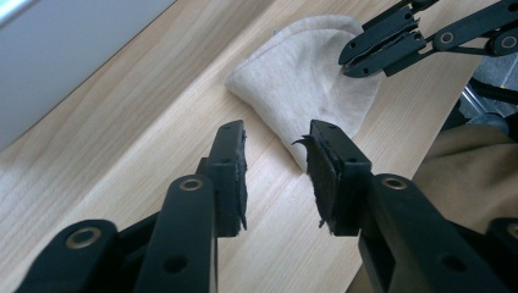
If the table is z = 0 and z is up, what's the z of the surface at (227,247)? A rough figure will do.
0 inches

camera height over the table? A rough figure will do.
7 inches

